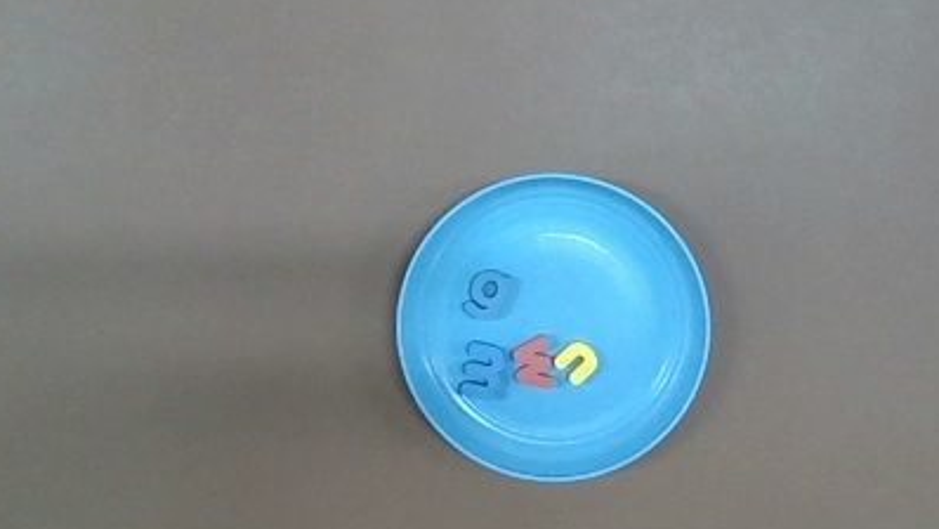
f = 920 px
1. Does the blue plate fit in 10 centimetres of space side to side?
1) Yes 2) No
2
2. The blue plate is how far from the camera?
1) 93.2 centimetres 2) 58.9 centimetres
2
